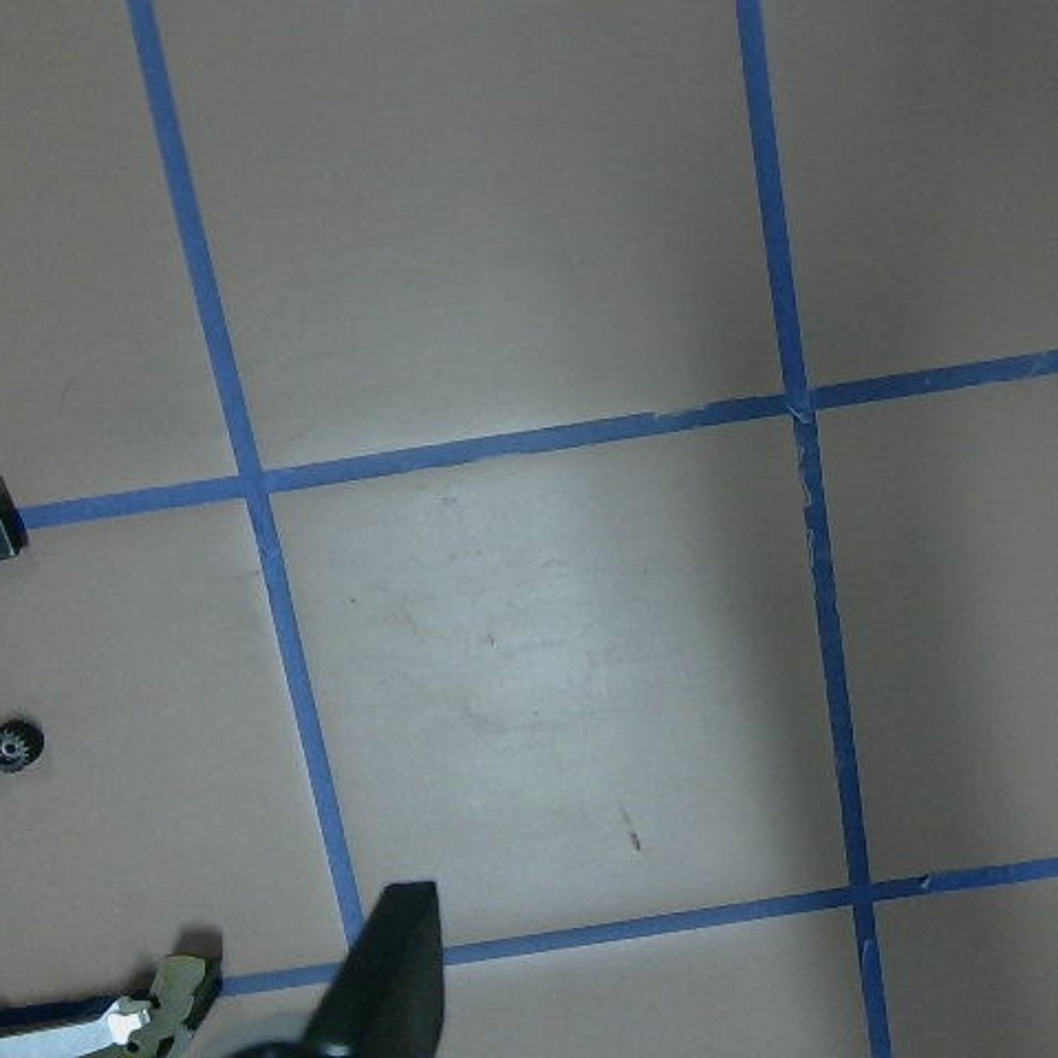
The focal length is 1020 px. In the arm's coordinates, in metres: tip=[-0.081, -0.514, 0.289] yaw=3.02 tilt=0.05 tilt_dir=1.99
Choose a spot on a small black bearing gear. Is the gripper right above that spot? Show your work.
Small black bearing gear: pixel (12, 748)
Going straight down, the gripper lands at: (681, 556)
Offset right in the image ≈ -0.304 m
Offset up in the image ≈ -0.081 m
Image right, in the arm's axes = (cos(yaw), sin(yaw)) = (cos(3.02), sin(3.02)) = (-0.993, 0.121)
Image up, in the arm's axes = (-sin(yaw), cos(yaw)) = (-0.121, -0.993)
Move = offset right · image right + offset up · image up = -0.304 · (-0.993, 0.121) + (-0.081) · (-0.121, -0.993) = (0.312, 0.044) m
Target = tip + move = (-0.081, -0.514) + (0.312, 0.044) = (0.231, -0.470) m
Length of the move = √(0.312² + 0.044²) = 0.315 m
Lined up (within 0.02 m)? 0.315 ≥ 0.02, so no
